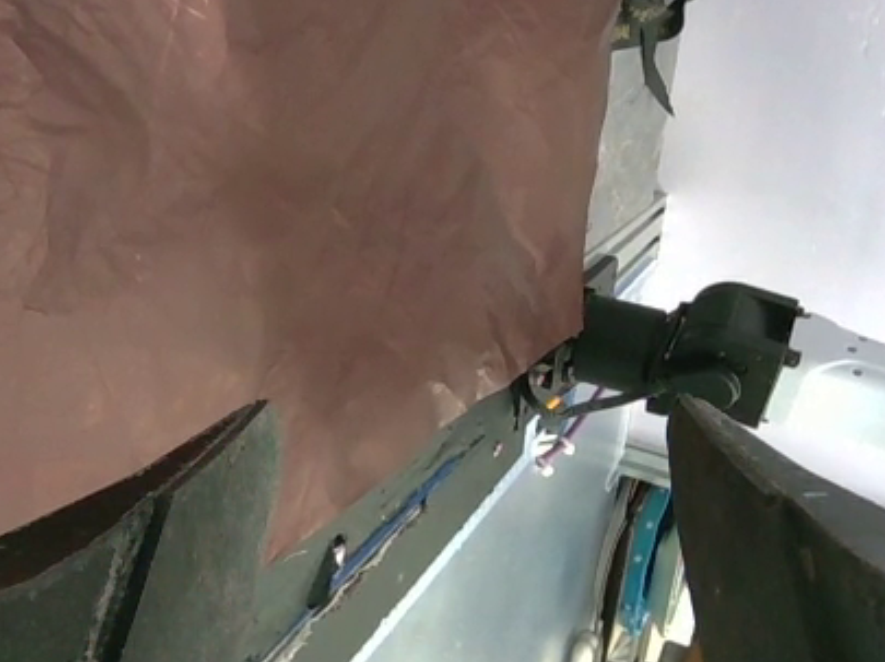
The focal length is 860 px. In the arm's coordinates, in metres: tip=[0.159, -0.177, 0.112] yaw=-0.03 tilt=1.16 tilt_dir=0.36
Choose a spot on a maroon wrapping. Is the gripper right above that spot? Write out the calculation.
Maroon wrapping: pixel (158, 132)
Spot straight below the gripper: (40, 283)
Error right in the picture: about 0.042 m
Error up in the picture: about 0.021 m
Picture right, in the arm's axes = (cos(yaw), sin(yaw)) = (cos(-0.03), sin(-0.03)) = (1.000, -0.030)
Picture up, in the arm's axes = (-sin(yaw), cos(yaw)) = (0.030, 1.000)
Move = error right * picture right + error up * picture up = 0.042 * (1.000, -0.030) + 0.021 * (0.030, 1.000) = (0.043, 0.020) m
Goal = tip + move = (0.159, -0.177) + (0.043, 0.020) = (0.202, -0.157) m
Length of the move = sqrt(0.043^2 + 0.020^2) = 0.047 m
Lined up (within 0.02 m)? 0.047 >= 0.02, so no
